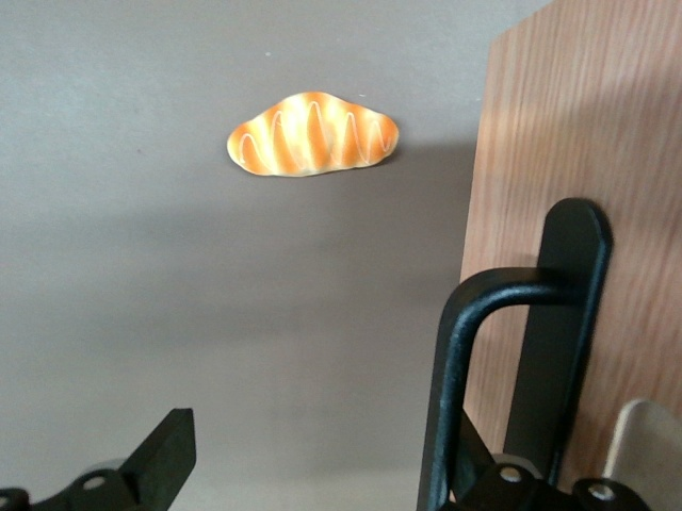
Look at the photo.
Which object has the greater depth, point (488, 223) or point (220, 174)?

point (220, 174)

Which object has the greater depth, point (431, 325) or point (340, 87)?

point (431, 325)

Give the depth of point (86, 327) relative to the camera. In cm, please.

39.1 centimeters

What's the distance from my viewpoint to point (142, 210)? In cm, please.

36.1 centimeters

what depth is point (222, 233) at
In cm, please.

36.9 centimeters

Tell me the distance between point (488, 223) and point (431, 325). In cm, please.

23.9 centimeters

